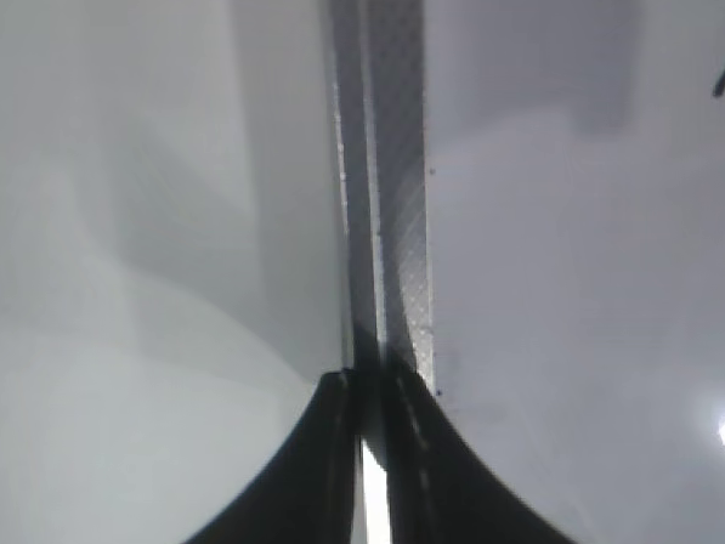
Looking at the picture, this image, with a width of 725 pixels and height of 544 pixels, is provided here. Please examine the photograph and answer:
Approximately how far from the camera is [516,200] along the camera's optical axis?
0.448ft

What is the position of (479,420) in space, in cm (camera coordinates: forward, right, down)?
(15.4, 3.0, 3.8)

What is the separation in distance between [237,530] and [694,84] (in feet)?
0.428

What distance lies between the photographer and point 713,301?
153 millimetres

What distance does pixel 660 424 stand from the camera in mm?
163

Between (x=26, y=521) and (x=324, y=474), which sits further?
(x=26, y=521)

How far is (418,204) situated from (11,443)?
0.109m

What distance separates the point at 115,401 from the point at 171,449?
0.018 meters

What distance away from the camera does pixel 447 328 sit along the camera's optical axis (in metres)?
0.145

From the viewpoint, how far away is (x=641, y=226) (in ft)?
0.470

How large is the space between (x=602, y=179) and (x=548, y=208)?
1.4 centimetres

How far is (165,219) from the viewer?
12.8 centimetres

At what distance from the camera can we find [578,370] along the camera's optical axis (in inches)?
6.05

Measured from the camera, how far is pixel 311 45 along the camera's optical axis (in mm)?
119

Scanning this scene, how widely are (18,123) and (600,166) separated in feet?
0.406

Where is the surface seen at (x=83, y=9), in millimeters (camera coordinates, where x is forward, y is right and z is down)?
(113, -53, -50)

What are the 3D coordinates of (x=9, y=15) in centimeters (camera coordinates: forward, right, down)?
(11.2, -6.7, -4.8)

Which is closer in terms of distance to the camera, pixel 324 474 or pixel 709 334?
pixel 324 474

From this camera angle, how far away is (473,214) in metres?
0.136

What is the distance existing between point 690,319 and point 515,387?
48mm
